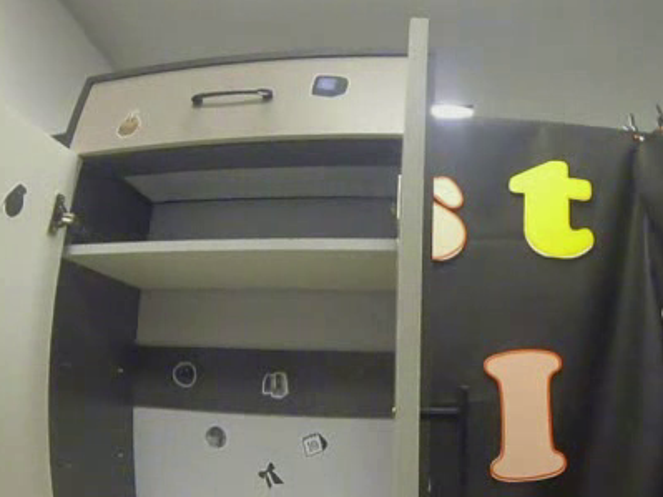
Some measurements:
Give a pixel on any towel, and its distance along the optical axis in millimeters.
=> No towel in view, so I can't say.
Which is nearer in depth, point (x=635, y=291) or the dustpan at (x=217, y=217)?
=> I can't find the dustpan in this picture.
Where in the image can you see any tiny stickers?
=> (x=270, y=476)
